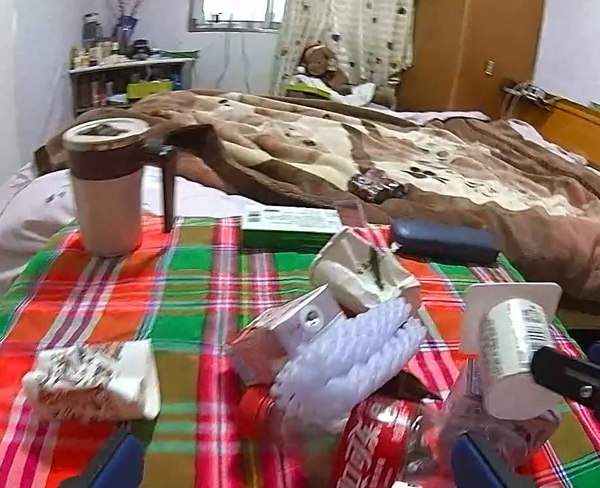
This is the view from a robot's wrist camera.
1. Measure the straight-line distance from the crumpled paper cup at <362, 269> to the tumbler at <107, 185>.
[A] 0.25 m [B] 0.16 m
A
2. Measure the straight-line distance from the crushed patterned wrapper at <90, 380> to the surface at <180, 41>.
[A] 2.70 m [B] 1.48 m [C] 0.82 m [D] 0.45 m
A
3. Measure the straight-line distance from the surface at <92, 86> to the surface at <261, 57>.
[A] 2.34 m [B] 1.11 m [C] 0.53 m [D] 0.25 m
B
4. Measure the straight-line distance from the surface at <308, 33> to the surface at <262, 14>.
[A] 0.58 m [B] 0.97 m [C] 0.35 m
C
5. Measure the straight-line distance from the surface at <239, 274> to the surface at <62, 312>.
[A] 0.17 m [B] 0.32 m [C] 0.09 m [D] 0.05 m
A
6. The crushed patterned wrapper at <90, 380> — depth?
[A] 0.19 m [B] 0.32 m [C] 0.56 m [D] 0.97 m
A
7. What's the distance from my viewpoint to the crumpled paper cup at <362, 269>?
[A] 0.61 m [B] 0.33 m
B
